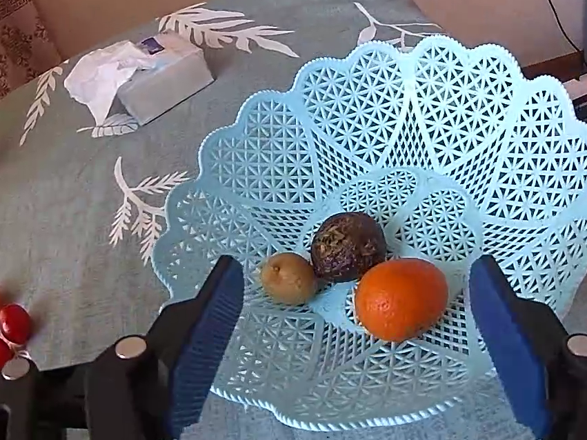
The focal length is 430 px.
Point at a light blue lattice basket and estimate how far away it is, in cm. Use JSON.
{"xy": [427, 118], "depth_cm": 25.4}
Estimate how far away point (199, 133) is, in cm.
35.6
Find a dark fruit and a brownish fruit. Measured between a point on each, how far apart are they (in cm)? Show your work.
Dark fruit: at (347, 247), depth ~ 20.0 cm
Brownish fruit: at (289, 278), depth ~ 20.1 cm
Gap across the image ~ 3.3 cm
Depth gap = 20.1 - 20.0 = 0.1 cm
Total distance = sqrt(gap across the image**2 + depth gap**2) = sqrt(3.3**2 + 0.1**2) = 3.3 cm
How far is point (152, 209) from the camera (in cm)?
30.0
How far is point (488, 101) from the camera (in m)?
0.226
